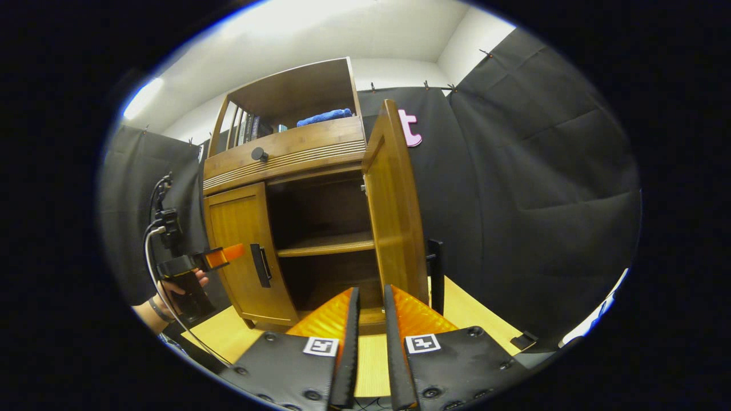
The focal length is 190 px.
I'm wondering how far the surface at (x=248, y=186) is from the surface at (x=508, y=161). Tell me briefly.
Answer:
Around 111.6 cm.
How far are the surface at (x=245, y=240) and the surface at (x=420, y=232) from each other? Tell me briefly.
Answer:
approx 49.5 cm
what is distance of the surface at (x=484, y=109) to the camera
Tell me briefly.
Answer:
74.8 cm or so.
